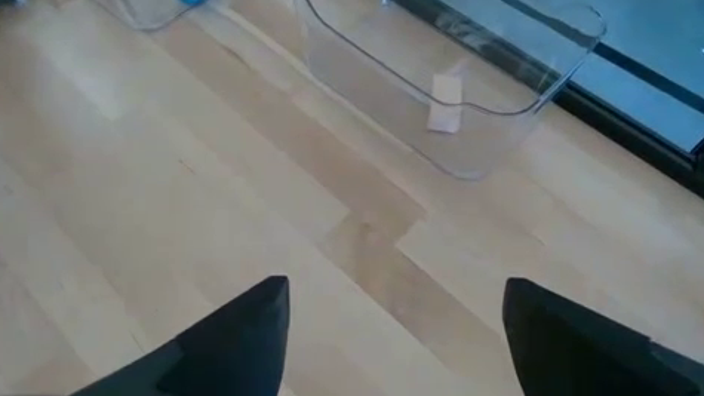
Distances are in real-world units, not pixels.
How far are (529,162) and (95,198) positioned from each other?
415 mm

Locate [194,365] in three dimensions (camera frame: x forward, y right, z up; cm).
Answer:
(6.4, -2.1, -2.3)

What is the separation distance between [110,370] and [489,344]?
0.298 metres

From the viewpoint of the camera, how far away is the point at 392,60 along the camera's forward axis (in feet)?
1.768

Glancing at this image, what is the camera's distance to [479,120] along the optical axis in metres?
0.491

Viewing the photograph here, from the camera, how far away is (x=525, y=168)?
465 millimetres

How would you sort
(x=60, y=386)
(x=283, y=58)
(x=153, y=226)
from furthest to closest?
(x=283, y=58)
(x=153, y=226)
(x=60, y=386)

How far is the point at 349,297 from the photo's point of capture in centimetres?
39.5

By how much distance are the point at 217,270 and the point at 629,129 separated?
42.3 cm

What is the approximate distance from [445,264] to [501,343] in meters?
0.079

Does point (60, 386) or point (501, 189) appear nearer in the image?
point (60, 386)

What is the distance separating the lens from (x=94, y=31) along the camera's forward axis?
55.6cm

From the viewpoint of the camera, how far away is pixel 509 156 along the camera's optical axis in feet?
1.549

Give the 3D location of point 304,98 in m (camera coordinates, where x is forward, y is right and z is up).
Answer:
(0.506, -0.050, 0.104)

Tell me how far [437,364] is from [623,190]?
0.252m

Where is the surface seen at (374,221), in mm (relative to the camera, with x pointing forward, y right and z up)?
(432, 20, -22)

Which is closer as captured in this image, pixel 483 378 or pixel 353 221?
pixel 483 378

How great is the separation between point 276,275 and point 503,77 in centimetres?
32.7

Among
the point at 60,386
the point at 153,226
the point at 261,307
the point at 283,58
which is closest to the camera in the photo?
the point at 261,307

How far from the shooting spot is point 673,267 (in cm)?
41.4

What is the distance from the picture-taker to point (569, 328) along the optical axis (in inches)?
3.09

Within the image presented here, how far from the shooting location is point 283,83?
20.38 inches

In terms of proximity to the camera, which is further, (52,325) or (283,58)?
(283,58)
